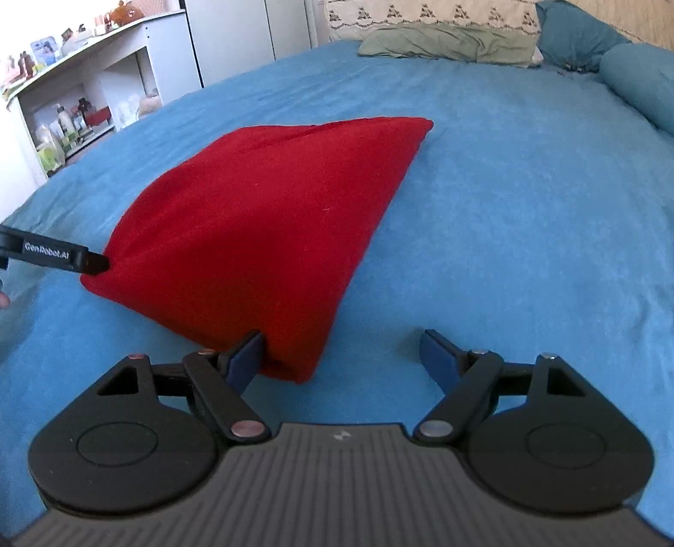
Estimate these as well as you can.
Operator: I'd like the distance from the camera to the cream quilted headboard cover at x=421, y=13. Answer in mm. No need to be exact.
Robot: 1002 millimeters
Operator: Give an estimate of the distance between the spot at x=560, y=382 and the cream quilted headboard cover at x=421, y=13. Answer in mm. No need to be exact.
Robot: 1515 millimeters
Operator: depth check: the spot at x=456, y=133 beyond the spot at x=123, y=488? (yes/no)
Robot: yes
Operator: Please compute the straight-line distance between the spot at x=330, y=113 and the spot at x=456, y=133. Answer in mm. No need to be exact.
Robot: 188 millimeters
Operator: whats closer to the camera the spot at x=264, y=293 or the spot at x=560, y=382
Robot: the spot at x=560, y=382
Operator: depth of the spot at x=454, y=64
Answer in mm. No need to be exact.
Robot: 741 millimeters
